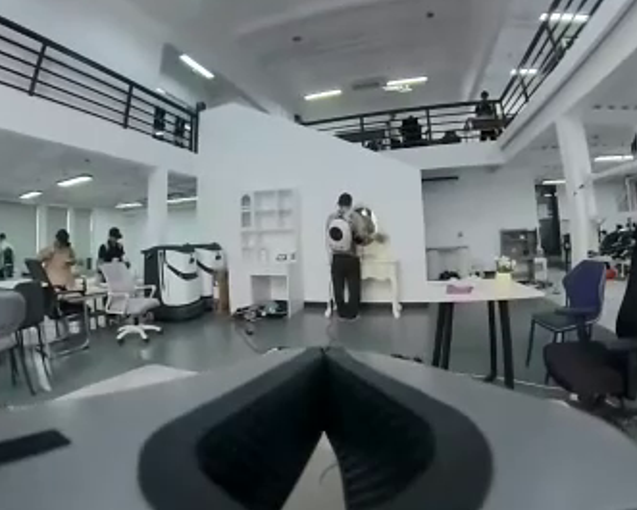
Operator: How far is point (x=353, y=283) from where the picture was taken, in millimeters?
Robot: 3699
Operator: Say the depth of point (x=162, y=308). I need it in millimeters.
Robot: 3616
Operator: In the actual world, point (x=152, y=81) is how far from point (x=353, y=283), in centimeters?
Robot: 469.8
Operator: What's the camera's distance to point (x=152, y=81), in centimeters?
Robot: 406.8
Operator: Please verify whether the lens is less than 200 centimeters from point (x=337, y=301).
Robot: No.
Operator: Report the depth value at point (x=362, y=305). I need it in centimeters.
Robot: 433.0
